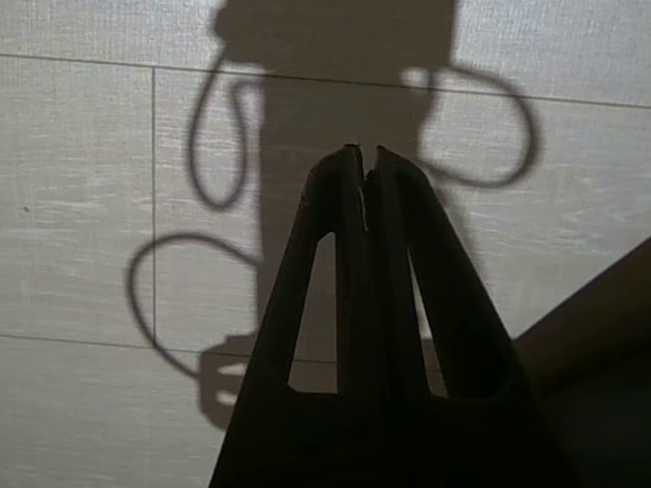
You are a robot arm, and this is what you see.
### Judging from the image, how far is the spot at 58,452 from the spot at 247,85? Answer in cm.
31.8 cm.

### Which is farther from the spot the photo was taken from, the spot at 191,20 or the spot at 58,452?
The spot at 58,452.

### How far from the camera would you say the spot at 60,319 is? Answer in cm.
50.0 cm.

### Looking at this photo, what's the depth of the spot at 589,410? Answer in cm.
45.9 cm.

### Is the spot at 444,129 at less than 70 cm from the camera? Return a boolean.
True

### How long would a straight line from the spot at 444,129 to the spot at 191,20 be? Answer in cm.
16.0 cm.

### What's the camera depth reading for the spot at 247,85? Answer in cm.
42.8 cm.

### If I drew a straight line from the spot at 249,322 to the spot at 589,410, how long would it be? Answer in cm.
21.9 cm.

